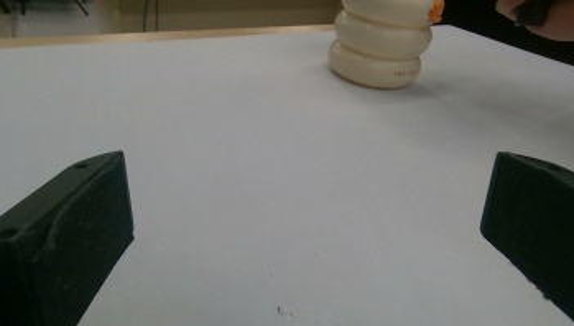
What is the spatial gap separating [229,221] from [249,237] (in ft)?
0.051

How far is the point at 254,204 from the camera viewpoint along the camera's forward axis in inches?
8.25

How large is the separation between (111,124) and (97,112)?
0.021 meters

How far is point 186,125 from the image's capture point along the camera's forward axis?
0.268 meters

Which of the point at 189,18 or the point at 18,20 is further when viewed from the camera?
the point at 18,20

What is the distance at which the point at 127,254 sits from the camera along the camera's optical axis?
0.548 ft

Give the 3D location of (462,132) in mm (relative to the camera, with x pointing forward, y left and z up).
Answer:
(330, -158, 28)

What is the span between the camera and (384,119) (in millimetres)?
330

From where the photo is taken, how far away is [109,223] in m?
0.079

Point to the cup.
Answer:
(385,35)

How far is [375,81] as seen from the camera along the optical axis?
14.82 inches

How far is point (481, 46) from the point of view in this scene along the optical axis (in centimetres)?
60.1

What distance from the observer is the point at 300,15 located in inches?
69.39

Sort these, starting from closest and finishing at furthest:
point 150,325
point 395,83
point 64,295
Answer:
point 64,295 → point 150,325 → point 395,83

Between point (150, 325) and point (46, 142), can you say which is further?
point (46, 142)

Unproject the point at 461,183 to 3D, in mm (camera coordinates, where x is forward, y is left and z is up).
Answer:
(260, -124, -15)

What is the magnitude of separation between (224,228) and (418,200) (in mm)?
128

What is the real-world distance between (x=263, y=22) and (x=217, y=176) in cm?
162.5
